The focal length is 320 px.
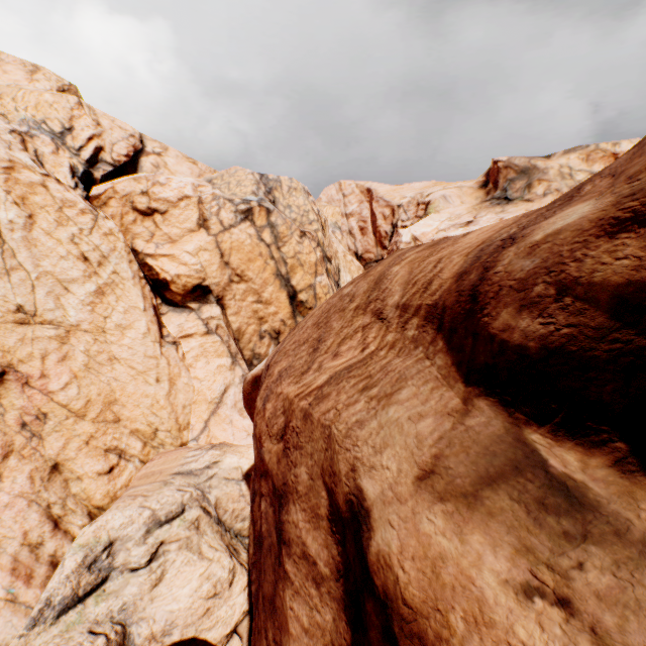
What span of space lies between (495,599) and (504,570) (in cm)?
16

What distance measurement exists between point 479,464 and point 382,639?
1434mm

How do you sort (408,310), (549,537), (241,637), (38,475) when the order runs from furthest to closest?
(241,637)
(38,475)
(408,310)
(549,537)

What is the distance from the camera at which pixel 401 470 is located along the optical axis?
2725 mm

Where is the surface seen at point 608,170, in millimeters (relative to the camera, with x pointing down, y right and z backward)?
(-1815, 3385, -3834)

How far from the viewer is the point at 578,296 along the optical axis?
89.2 inches

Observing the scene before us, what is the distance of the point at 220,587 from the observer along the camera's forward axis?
11.8m

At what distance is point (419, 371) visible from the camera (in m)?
3.57

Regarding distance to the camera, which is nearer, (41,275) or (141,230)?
(41,275)

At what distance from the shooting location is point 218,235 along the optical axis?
24406 millimetres

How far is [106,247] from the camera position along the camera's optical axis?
1945cm

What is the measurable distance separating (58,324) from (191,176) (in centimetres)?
1888

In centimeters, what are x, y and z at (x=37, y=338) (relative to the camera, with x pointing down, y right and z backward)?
(72, -1315, -1490)

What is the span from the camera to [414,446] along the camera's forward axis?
9.03 ft

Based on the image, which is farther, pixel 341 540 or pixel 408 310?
pixel 408 310

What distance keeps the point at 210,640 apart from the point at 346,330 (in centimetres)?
1359

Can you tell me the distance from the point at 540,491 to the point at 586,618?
0.68 meters

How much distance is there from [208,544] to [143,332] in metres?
12.2

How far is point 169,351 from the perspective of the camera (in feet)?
66.8

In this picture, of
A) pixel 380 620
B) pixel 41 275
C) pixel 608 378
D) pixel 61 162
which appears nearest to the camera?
pixel 608 378

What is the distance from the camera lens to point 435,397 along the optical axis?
10.3 ft

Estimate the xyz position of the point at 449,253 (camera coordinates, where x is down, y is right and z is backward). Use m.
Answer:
(-0.95, 1.75, -4.46)

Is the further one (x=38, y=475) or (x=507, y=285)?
(x=38, y=475)
